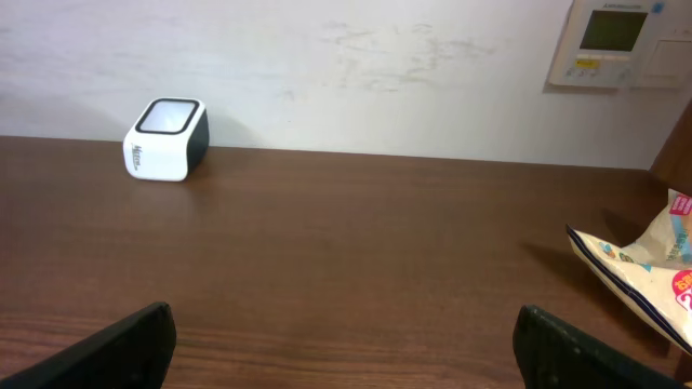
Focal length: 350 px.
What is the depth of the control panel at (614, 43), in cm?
50.8
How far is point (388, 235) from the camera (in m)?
0.417
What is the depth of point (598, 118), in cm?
58.4
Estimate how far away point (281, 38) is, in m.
0.540
